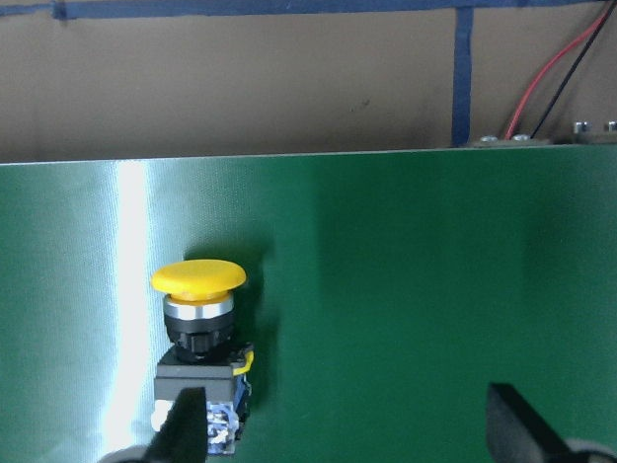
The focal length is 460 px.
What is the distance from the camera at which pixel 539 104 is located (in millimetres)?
266

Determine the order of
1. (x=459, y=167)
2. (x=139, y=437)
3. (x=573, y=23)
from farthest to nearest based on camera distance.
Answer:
(x=573, y=23)
(x=139, y=437)
(x=459, y=167)

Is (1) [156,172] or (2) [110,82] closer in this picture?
(1) [156,172]

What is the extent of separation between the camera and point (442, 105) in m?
0.268

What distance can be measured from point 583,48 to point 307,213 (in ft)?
0.623

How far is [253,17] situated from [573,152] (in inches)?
7.35

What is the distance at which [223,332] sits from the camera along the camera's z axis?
20.0 centimetres

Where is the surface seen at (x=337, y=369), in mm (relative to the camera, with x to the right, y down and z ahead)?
(13, 65, 216)

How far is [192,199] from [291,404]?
0.351 feet

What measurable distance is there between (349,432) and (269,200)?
0.116m

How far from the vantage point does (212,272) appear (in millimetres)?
199

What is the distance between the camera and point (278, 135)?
27.5cm

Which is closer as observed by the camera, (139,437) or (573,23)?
(139,437)

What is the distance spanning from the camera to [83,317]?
0.722 feet

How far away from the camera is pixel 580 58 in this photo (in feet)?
0.838

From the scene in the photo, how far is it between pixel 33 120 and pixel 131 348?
16.2cm

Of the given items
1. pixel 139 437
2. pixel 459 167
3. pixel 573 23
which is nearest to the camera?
pixel 459 167

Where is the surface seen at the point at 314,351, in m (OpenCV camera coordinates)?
(0.003, 0.057, 0.216)

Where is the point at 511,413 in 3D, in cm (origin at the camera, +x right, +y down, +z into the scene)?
(5.6, 5.0, 12.5)

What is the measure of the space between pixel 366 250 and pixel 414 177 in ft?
0.128

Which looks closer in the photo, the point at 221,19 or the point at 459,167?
the point at 459,167

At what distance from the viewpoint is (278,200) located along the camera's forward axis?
0.210 meters

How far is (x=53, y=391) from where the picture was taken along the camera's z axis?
0.735 feet
